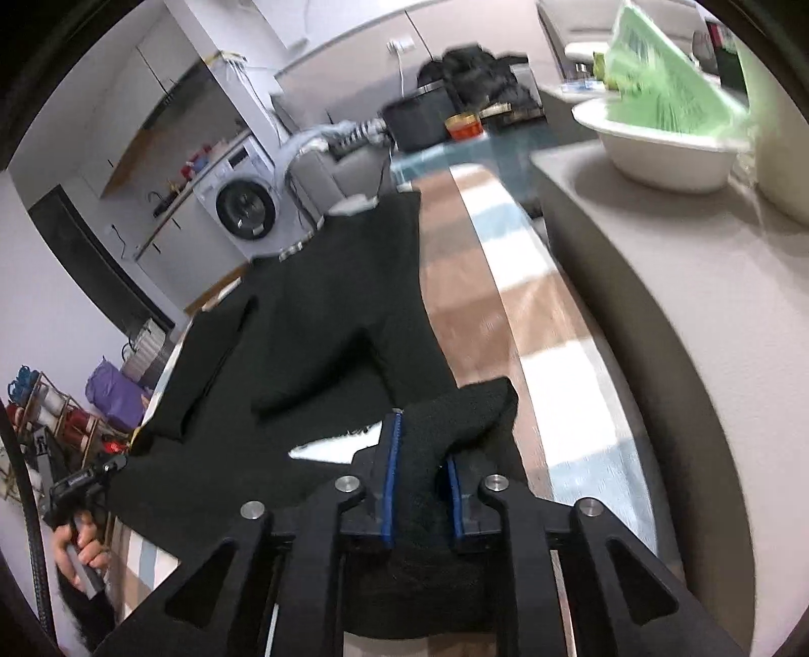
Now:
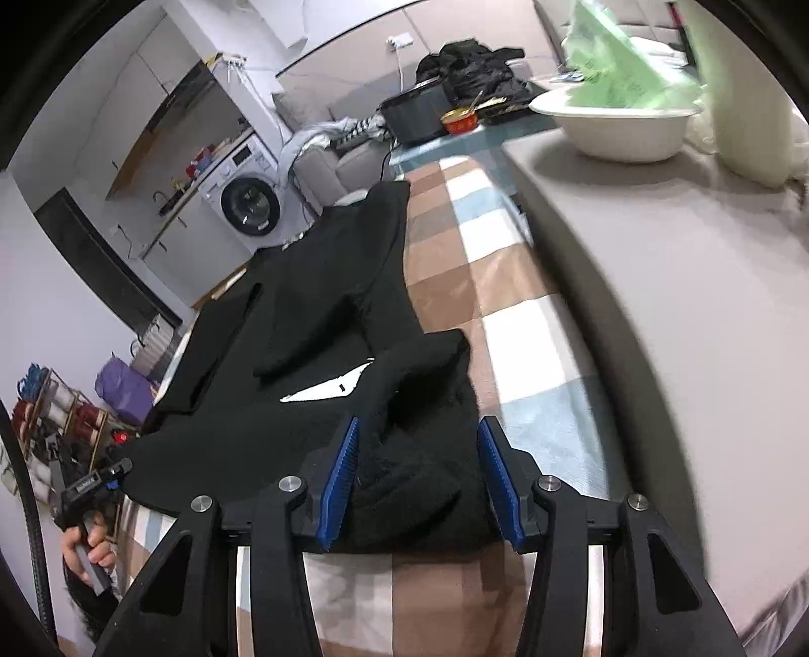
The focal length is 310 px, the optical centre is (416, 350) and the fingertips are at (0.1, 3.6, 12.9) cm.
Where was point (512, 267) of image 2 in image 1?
[550, 299]
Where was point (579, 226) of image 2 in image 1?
[632, 257]
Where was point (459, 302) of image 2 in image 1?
[490, 339]
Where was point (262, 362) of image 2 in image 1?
[261, 391]
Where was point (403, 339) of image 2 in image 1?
[440, 391]
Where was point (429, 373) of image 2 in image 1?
[476, 434]
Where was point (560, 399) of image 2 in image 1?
[612, 461]
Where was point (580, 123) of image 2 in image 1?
[630, 144]
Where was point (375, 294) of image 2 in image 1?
[392, 323]
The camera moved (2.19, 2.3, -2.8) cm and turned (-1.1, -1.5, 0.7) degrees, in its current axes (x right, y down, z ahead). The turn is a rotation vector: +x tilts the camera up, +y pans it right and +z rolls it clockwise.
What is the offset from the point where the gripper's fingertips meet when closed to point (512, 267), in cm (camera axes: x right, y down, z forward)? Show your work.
Same point in image 1: (550, 299)
Lens distortion: small
Without the rotation = (550, 299) rotated by (1.1, 1.5, -0.7) degrees = (560, 291)
Parallax in x = 560 - 512 = 48 px
Pixels from centre = 560 - 416 = 144 px
Depth = (focal length · move right - pixels from centre · move ahead) / parallax = (310 · 2.19 - 144 · (-2.8)) / 48 = (678.9 - (-403.2)) / 48 = 1082.1 / 48 = 22.5 cm
Right of the camera ≈ 7.5 cm
Down from the camera ≈ -6.4 cm
Offset = (right, down, depth) - fingertips = (7.5, -6.4, 22.5) - (0.1, 3.6, 12.9) = (7.4, -10.0, 9.6) cm
Is that point where the fingertips would close? no
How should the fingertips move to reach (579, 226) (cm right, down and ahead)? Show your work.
Same point in image 1: (632, 257)
Lens distortion: too large to triangulate
Estimated depth ≈ 14.2 cm
Right of the camera ≈ 8.9 cm
Down from the camera ≈ -6.8 cm
Offset = (right, down, depth) - fingertips = (8.9, -6.8, 14.2) - (0.1, 3.6, 12.9) = (8.8, -10.4, 1.3) cm
Is that point where the fingertips would close? no
